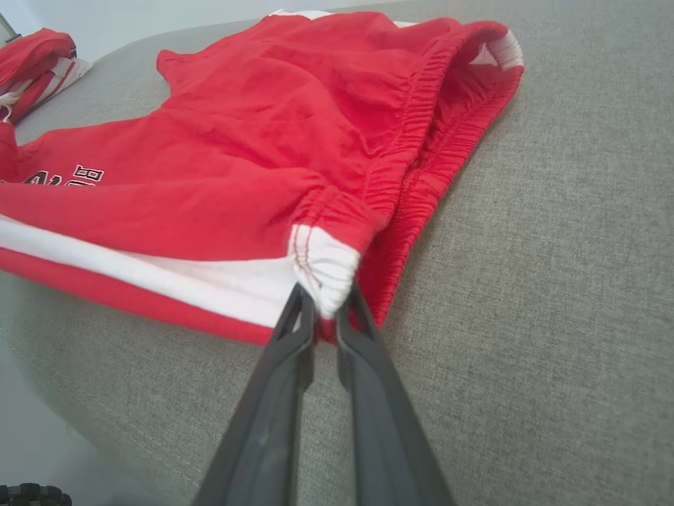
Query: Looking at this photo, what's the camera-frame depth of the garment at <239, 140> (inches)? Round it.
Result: 8 in
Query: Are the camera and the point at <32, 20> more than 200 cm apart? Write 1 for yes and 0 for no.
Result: 0
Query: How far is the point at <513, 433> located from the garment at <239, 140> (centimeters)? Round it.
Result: 20 cm
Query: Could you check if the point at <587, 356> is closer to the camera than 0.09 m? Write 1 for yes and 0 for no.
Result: 0
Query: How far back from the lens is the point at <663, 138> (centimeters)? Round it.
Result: 15 cm
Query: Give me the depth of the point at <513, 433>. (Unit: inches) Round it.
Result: 4 in
